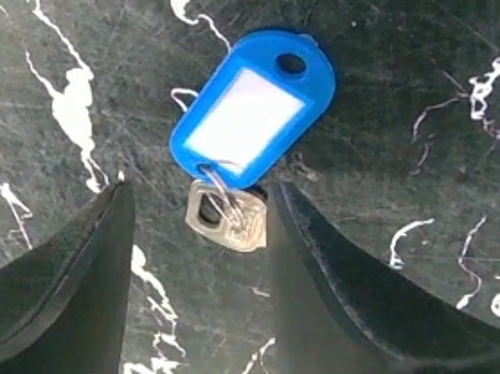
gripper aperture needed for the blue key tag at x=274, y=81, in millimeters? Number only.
23
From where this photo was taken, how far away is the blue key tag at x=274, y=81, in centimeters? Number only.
13.8
